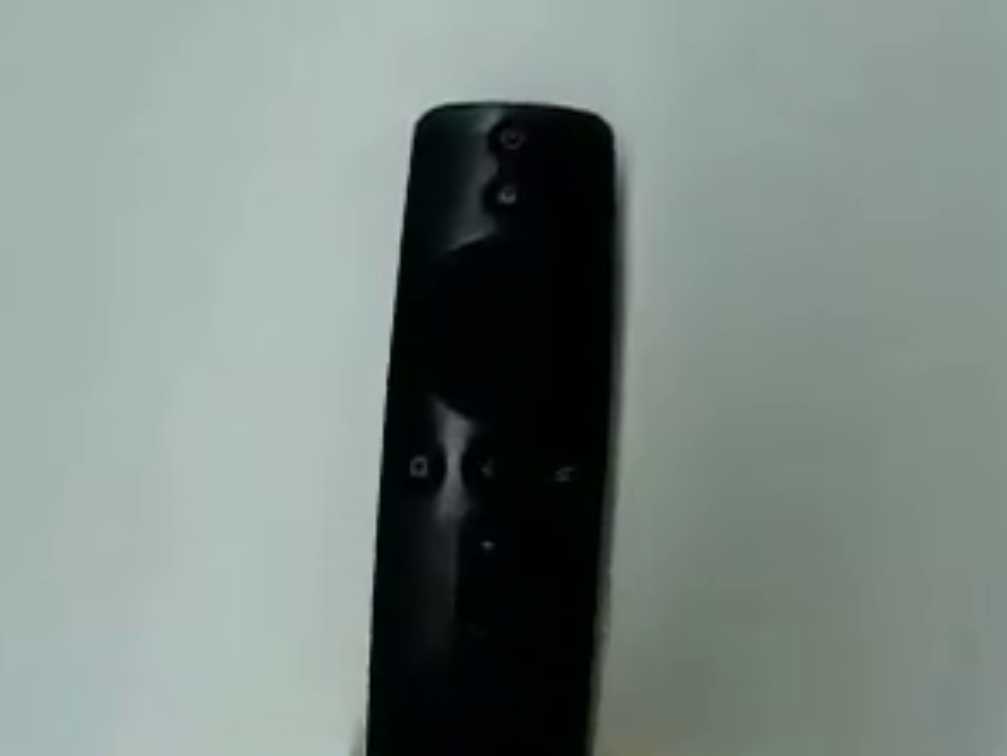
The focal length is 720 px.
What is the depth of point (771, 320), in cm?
13.1
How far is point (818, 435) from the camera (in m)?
0.128
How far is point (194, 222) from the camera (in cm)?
13.8
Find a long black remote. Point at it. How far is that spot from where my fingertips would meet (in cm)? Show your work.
Where the fingertips would meet: pixel (468, 694), depth: about 12.4 cm
Long black remote: pixel (493, 506), depth: about 10.7 cm
Forward = object depth - fingertip depth = 10.7 - 12.4 = -1.7 cm
Right of the fingertips: about 0.4 cm
Down from the fingertips: about -3.7 cm
Total distance = sqrt(forward^2 + right^2 + down^2) = sqrt((-1.7)^2 + 0.4^2 + (-3.7)^2) = 4.1 cm
